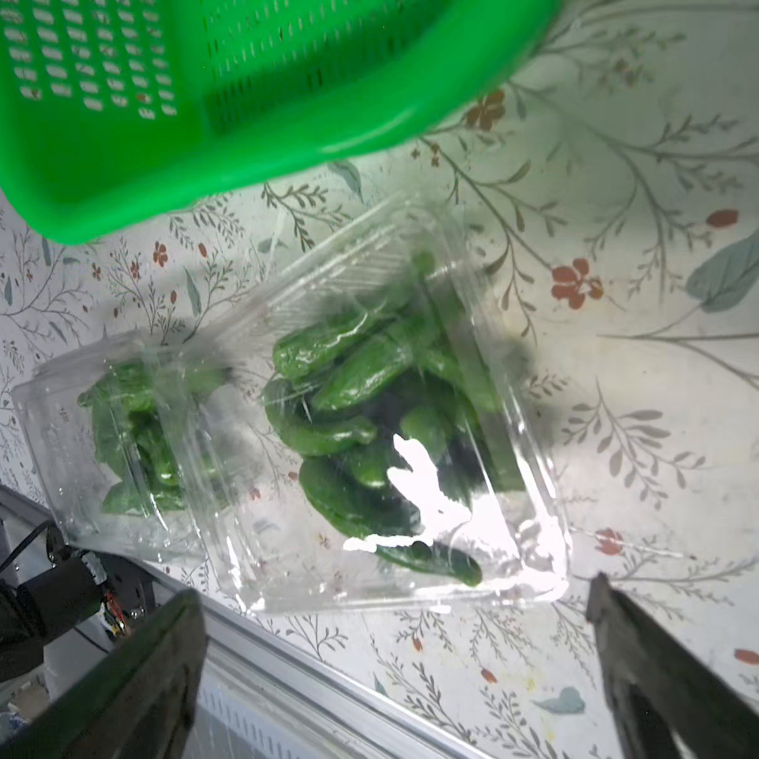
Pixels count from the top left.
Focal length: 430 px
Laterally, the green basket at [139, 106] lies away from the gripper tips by 14.6 cm to the left.
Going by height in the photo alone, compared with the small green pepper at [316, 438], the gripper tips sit lower.
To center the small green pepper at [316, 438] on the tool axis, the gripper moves 4.6 cm to the left and 3.5 cm down.
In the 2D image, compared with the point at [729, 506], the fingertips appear lower.
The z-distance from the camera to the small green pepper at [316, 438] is 21.4 cm.
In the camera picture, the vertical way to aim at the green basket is up.
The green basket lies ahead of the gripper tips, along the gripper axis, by 20.2 cm.
